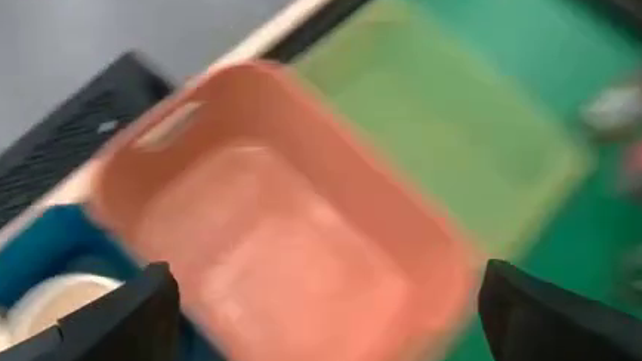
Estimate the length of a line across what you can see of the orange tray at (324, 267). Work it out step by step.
Real size: about 14.1 cm
Edge pixels: (200, 325), (376, 162)
Size in the image = sqrt((376 - 200)^2 + (325 - 162)^2) = 240 px
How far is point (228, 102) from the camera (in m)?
0.32
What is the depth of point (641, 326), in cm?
7.2
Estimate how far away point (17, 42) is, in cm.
130.8
